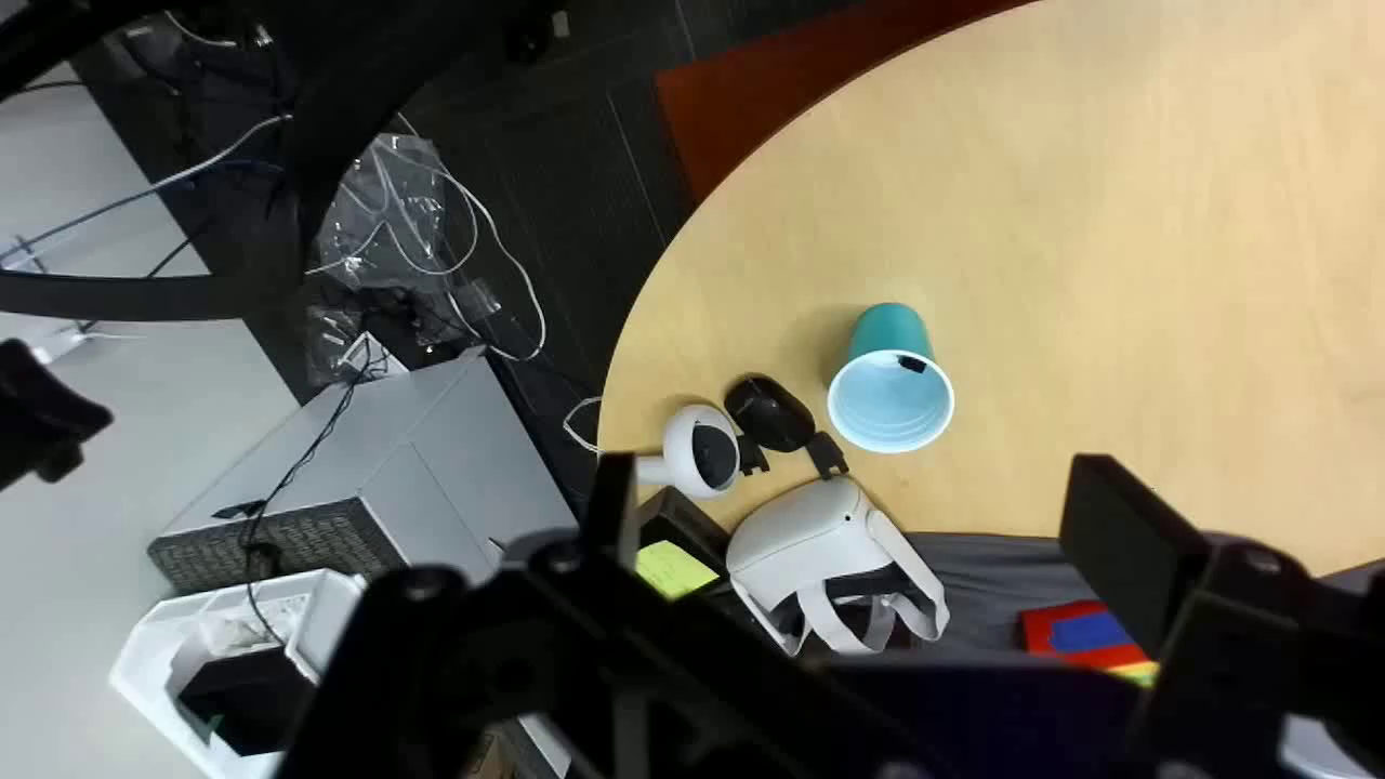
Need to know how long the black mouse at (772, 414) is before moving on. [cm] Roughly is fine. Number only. 9
